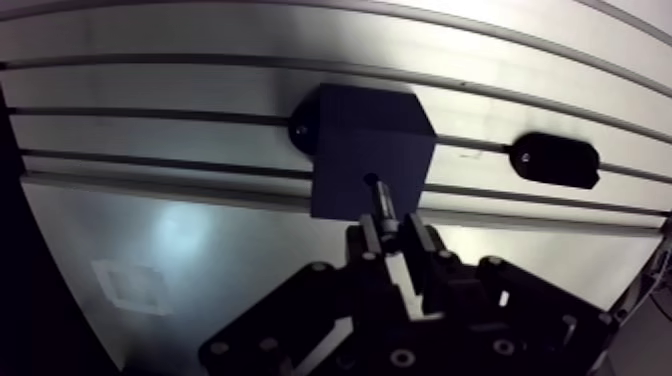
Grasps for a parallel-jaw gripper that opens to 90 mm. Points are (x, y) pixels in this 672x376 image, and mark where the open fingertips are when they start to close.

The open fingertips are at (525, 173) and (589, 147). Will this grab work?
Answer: No

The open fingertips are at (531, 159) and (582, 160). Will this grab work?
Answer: No

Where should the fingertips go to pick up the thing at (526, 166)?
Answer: [[548, 191], [568, 125]]

